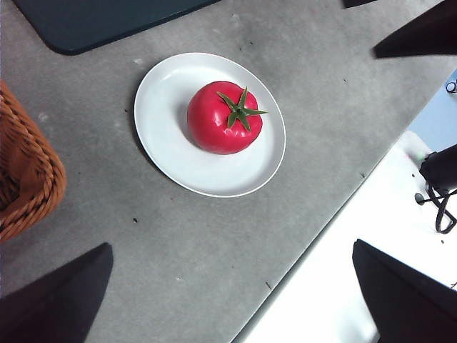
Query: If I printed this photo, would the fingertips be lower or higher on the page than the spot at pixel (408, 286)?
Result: higher
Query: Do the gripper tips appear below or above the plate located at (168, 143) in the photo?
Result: below
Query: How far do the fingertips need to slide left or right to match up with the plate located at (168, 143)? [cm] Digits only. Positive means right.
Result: -7.5
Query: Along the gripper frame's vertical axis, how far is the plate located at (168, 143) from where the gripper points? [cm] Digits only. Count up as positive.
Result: -2.6
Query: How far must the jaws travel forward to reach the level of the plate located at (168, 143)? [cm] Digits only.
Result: 24.7
